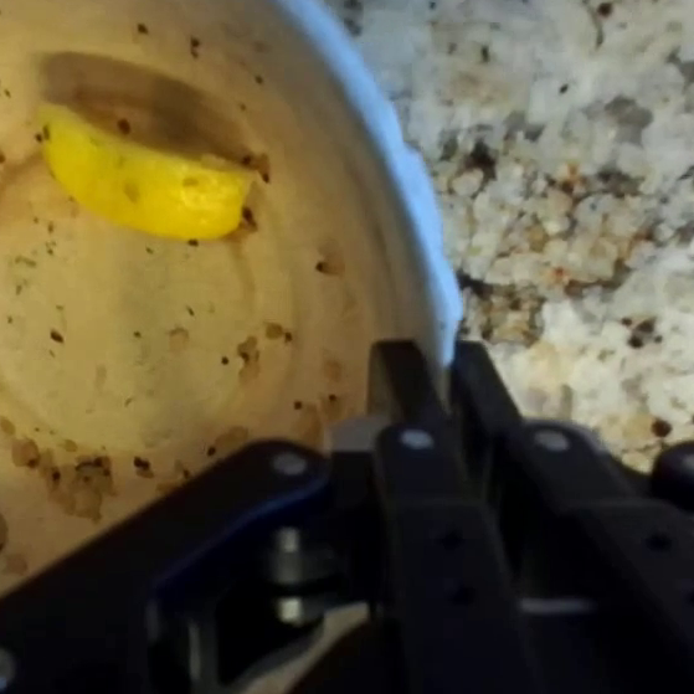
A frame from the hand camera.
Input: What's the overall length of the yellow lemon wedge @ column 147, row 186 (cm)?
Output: Maybe 5.2 cm.
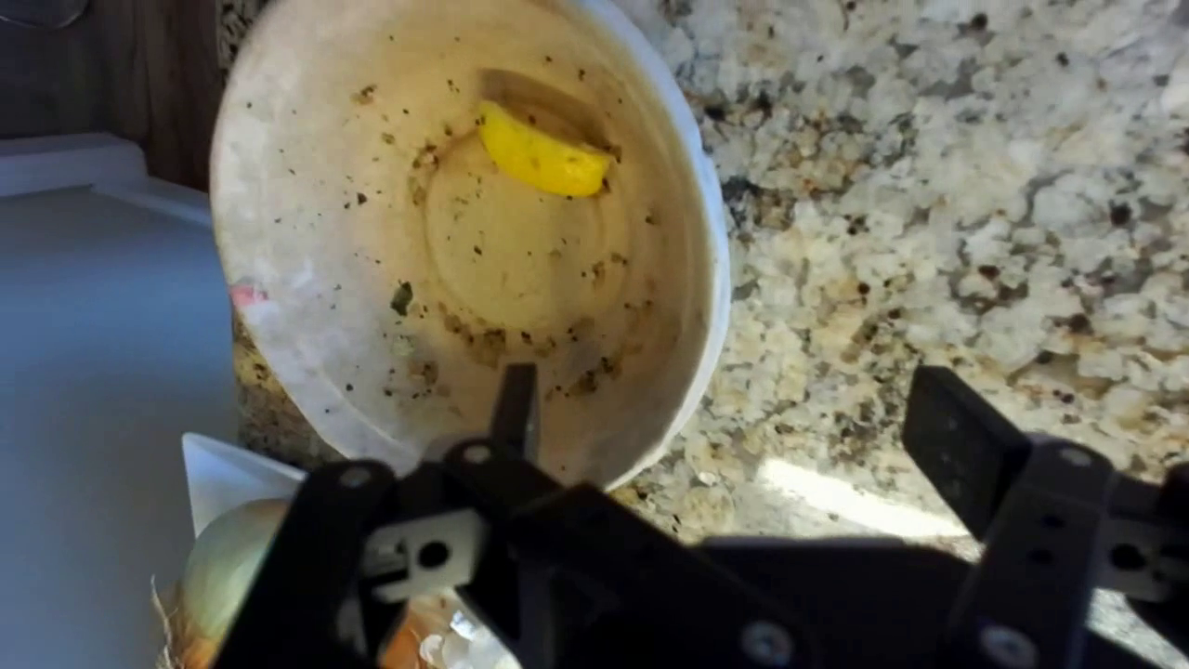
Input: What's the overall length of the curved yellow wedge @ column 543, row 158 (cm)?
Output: Maybe 5.4 cm.
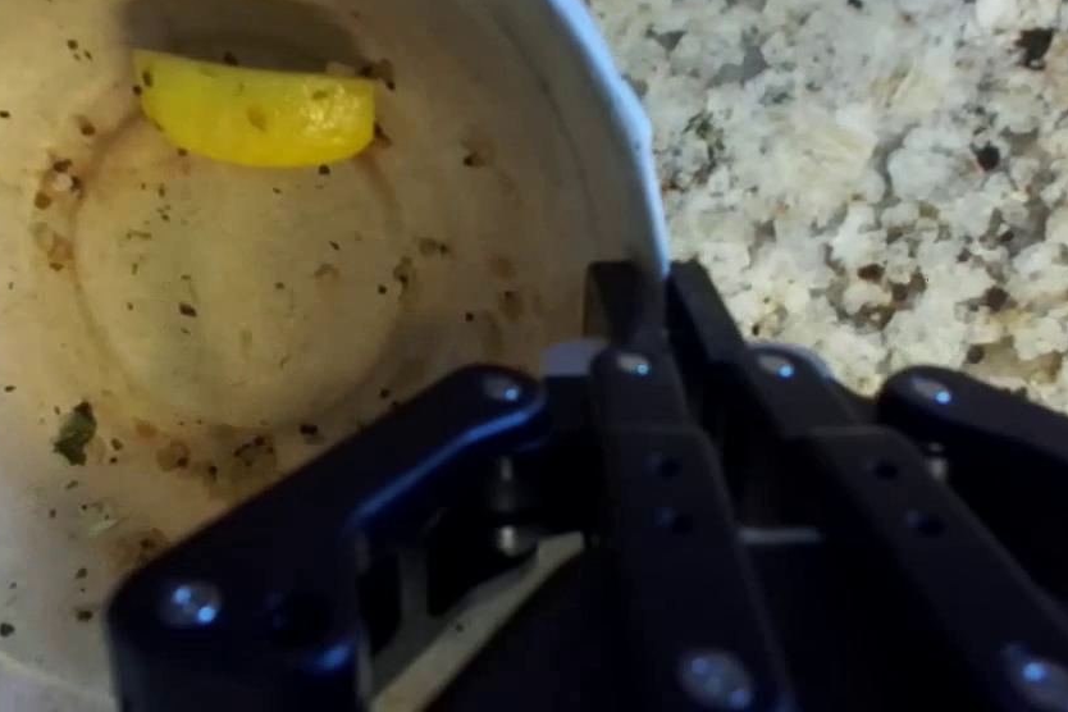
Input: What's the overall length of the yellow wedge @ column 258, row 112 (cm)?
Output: Maybe 5.2 cm.
